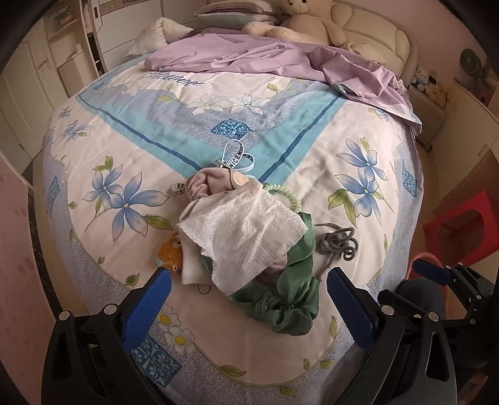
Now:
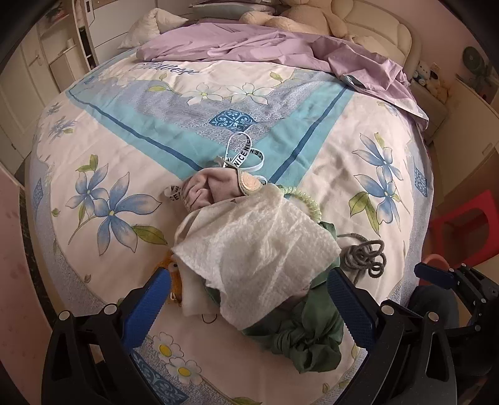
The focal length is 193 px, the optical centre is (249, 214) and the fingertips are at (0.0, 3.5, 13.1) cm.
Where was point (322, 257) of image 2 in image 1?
[291, 233]
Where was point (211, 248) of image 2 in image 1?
[206, 223]
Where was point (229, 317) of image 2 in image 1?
[219, 284]
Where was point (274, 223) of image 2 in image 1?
[254, 207]
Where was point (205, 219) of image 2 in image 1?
[203, 205]
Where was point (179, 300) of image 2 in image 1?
[180, 271]
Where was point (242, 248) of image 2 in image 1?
[229, 225]
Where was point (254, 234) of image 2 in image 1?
[238, 214]
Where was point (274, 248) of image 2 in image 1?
[253, 226]
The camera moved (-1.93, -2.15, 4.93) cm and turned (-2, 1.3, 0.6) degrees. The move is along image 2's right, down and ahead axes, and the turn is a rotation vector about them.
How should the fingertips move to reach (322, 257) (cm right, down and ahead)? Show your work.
Match in image 1: (291, 233)
Lens distortion: too large to triangulate
Estimated depth ≈ 14.4 cm
Right of the camera ≈ 5.8 cm
Down from the camera ≈ 3.4 cm
From the fingertips = (right, down, depth) - fingertips = (5.8, 3.4, 14.4) - (0.0, 3.5, 13.1) = (5.8, -0.1, 1.3) cm
Would closing now pinch that exact spot? no
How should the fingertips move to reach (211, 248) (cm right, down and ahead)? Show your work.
Match in image 1: (206, 223)
Lens distortion: small
With the camera's turn undone = (206, 223) rotated by (2, -1.3, -0.6) degrees = (201, 217)
Parallax in y = 217 - 248 = -31 px
Pixels from centre = 217 - 214 = 3 px
Depth = (focal length * move down - pixels from centre * move ahead) / parallax = (193 * (-2.15) - 3 * 4.93) / (-31) = (-414.95 - 14.79) / (-31) = -429.74 / (-31) = 13.9 cm
Right of the camera = (x - centre x) * depth / focal length = (211 - 249) * 13.9 / 193 = -2.7 cm
Down from the camera = (y - centre y) * depth / focal length = (248 - 214) * 13.9 / 193 = 2.4 cm
From the fingertips = (right, down, depth) - fingertips = (-2.7, 2.4, 13.9) - (0.0, 3.5, 13.1) = (-2.7, -1.1, 0.8) cm
Would closing now pinch that exact spot? maybe
